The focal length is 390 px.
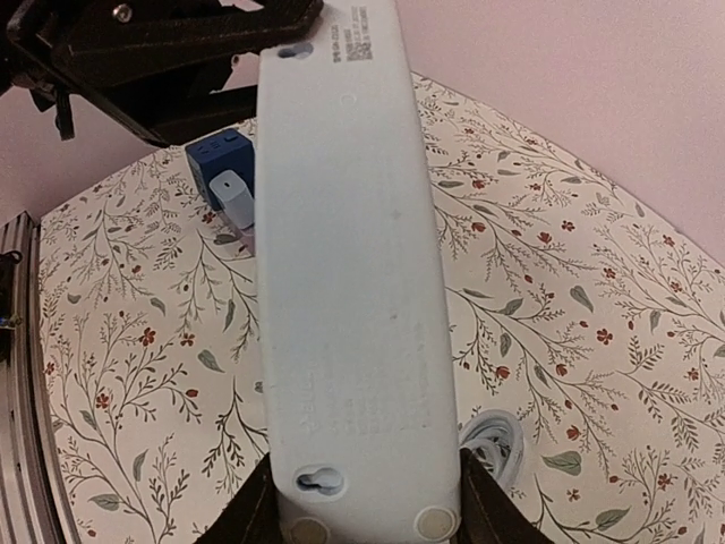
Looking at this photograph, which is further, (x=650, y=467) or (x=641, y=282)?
(x=641, y=282)

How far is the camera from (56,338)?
325 millimetres

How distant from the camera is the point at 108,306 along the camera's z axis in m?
0.35

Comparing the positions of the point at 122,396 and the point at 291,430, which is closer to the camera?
the point at 291,430

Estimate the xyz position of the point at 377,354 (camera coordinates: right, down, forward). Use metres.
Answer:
(0.003, 0.018, 0.080)

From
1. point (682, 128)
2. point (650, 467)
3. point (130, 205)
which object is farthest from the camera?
point (130, 205)

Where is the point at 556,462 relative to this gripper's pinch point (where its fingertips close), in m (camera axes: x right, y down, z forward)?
(0.142, 0.091, 0.145)

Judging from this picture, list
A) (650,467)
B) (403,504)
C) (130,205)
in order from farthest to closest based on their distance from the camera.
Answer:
(130,205), (650,467), (403,504)

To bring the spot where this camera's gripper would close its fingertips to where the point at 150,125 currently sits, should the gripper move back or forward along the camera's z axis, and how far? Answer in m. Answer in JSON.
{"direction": "forward", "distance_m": 0.037}

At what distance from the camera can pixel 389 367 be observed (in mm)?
79

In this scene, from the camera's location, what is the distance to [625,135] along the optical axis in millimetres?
394

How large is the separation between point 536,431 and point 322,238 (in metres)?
0.26

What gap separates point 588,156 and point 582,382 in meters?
0.34

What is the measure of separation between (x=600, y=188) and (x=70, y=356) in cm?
65.2

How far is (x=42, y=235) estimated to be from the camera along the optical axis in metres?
0.44

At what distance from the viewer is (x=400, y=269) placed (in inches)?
3.30

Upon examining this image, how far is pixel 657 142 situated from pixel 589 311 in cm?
24.5

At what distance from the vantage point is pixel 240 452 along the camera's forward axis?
0.26m

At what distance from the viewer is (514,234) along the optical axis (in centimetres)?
38.6

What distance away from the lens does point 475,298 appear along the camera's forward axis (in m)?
0.34

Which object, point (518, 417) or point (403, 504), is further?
point (518, 417)

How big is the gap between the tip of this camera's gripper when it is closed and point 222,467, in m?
0.21

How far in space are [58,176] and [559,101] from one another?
31.03 inches

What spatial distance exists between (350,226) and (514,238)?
340 millimetres

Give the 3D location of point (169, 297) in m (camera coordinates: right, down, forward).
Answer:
(-0.196, 0.028, 0.356)

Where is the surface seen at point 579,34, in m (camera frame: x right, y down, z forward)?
(0.271, -0.295, 0.371)

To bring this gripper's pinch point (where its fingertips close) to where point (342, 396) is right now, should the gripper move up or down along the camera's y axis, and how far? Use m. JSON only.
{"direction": "up", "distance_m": 0.026}
